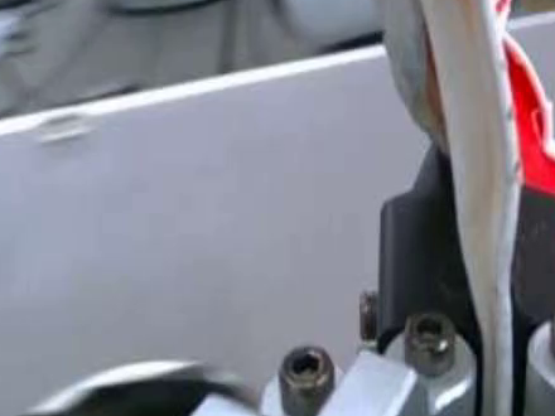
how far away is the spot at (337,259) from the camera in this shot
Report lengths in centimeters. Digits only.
83.5
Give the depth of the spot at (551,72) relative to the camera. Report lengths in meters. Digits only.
0.796
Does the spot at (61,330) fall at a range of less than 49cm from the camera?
no
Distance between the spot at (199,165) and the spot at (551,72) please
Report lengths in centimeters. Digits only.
48.0
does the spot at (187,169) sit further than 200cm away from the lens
no
